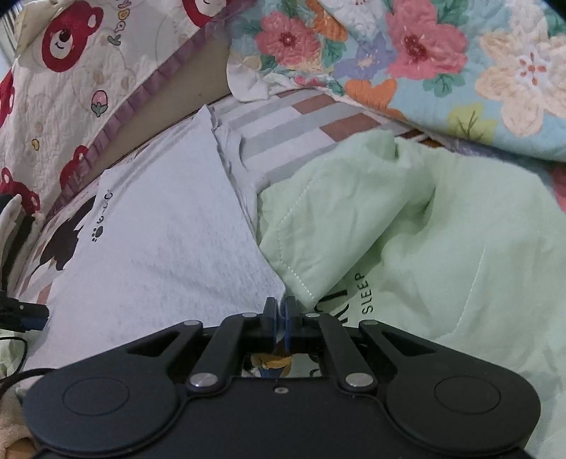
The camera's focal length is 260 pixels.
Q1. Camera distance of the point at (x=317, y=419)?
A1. 4.4cm

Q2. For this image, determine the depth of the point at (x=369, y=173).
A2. 15.1cm

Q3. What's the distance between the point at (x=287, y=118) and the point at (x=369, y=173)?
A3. 28.3cm

